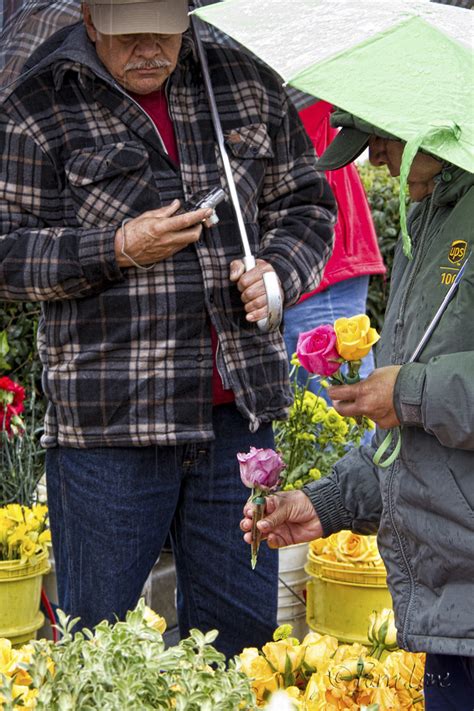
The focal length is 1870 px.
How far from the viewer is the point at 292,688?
3.75m

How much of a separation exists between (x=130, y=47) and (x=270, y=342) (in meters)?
0.83

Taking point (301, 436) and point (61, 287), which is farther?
point (301, 436)

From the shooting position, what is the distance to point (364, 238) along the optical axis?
24.0 ft

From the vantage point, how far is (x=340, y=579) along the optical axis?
5761mm

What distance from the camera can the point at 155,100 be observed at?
480cm

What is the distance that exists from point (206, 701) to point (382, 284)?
8.54 metres

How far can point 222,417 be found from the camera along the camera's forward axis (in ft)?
15.6

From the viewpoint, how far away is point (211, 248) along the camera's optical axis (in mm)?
4682

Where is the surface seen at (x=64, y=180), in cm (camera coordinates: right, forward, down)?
(-43, 467, -44)

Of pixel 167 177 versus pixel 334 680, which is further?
pixel 167 177

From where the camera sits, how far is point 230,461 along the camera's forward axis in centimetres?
477

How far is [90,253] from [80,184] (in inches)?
8.0

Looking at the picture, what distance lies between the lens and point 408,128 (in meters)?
2.73

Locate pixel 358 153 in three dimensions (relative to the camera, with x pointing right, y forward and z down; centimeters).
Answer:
(22, 343, -37)

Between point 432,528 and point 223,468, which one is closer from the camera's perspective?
point 432,528

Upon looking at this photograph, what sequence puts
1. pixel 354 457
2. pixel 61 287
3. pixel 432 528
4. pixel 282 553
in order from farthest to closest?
pixel 282 553, pixel 61 287, pixel 354 457, pixel 432 528

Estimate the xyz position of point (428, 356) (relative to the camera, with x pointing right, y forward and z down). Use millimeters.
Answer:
(323, 3147, 2)

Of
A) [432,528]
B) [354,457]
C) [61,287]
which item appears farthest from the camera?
[61,287]

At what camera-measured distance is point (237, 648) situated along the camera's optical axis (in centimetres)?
485

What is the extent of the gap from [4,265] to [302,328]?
105 inches

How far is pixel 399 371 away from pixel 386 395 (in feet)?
0.15

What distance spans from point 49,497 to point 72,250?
69cm
